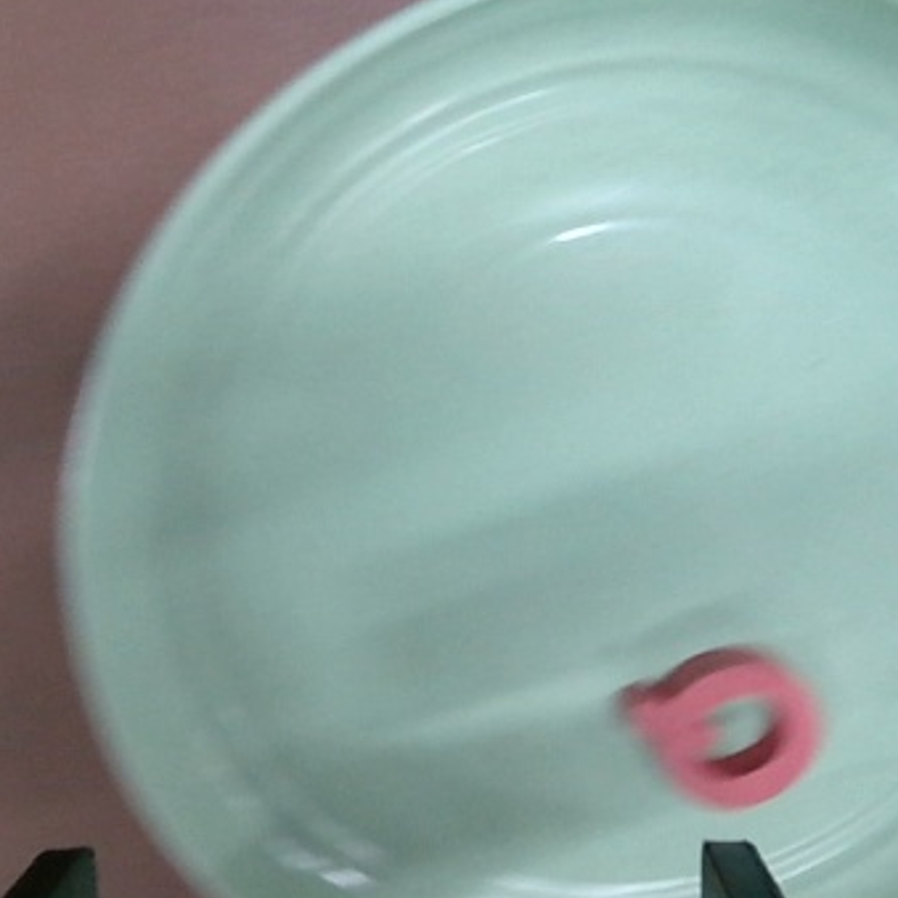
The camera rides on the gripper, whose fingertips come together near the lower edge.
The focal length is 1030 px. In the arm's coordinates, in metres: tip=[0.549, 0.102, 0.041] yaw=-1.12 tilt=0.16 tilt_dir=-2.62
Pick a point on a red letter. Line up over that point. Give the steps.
Red letter: pixel (729, 724)
Going straight down, the gripper lands at: (407, 738)
Offset right in the picture ≈ 0.064 m
Offset up in the picture ≈ 0.000 m
Picture right, in the arm's axes = (cos(yaw), sin(yaw)) = (cos(-1.12), sin(-1.12)) = (0.436, -0.900)
Picture up, in the arm's axes = (-sin(yaw), cos(yaw)) = (0.900, 0.436)
Move = offset right * picture right + offset up * picture up = 0.064 * (0.436, -0.900) + 0.000 * (0.900, 0.436) = (0.028, -0.058) m
Target = tip + move = (0.549, 0.102) + (0.028, -0.058) = (0.577, 0.044) m
Length of the move = sqrt(0.028^2 + (-0.058)^2) = 0.064 m
Lined up to begin with (within 0.02 m)? 0.064 >= 0.02, so no
